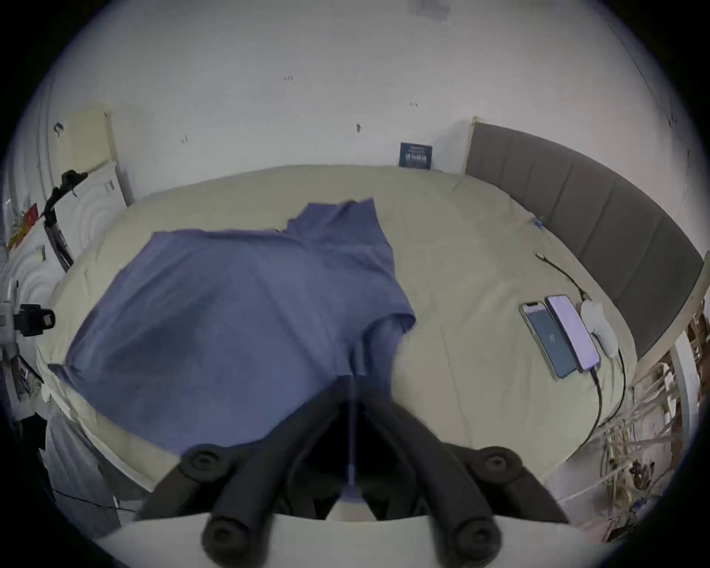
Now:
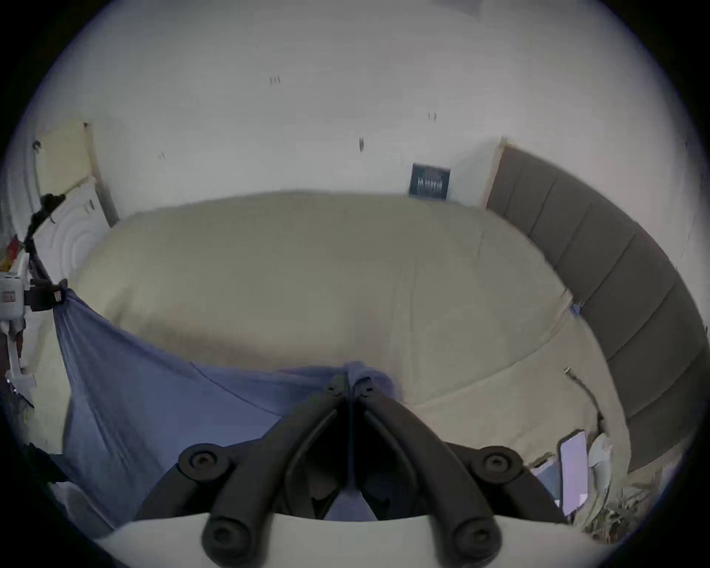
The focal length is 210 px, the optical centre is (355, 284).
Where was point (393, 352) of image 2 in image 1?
[390, 231]
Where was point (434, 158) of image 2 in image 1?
[417, 137]
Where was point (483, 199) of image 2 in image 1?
[462, 167]
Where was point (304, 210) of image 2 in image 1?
[313, 176]
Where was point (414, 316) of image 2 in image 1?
[404, 217]
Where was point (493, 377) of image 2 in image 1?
[471, 249]
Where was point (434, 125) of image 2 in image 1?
[415, 110]
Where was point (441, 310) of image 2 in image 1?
[424, 216]
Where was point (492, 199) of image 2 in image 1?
[469, 167]
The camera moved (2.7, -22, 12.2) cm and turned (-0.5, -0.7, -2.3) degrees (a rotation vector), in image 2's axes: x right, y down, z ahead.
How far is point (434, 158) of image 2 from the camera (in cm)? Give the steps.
In image 1: (417, 137)
Lens distortion: too large to triangulate
Depth by eye ≈ 74.9 cm
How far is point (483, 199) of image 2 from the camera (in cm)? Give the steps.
In image 1: (462, 167)
Lens distortion: too large to triangulate
Depth by eye ≈ 83.1 cm
